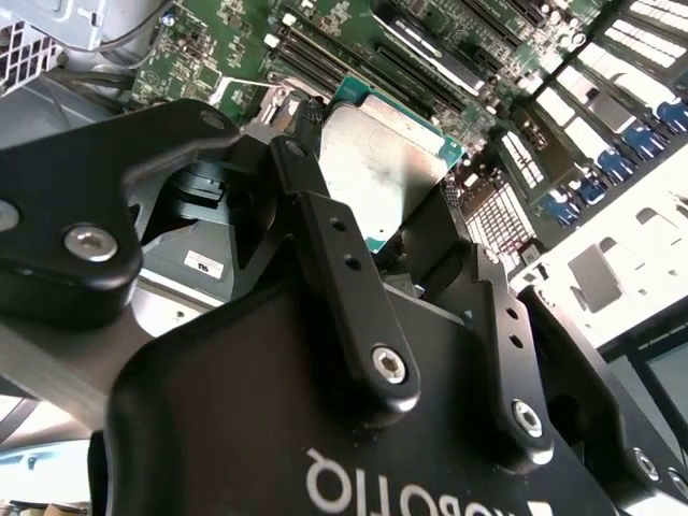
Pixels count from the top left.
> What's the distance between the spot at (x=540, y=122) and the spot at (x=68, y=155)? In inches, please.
They're about 13.3 inches apart.
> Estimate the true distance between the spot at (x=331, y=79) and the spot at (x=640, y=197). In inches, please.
The distance is about 9.3 inches.
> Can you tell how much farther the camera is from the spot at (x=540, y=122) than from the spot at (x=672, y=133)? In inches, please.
Just about 3.3 inches.
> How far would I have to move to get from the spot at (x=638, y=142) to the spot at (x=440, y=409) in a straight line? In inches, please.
That's roughly 10.3 inches.
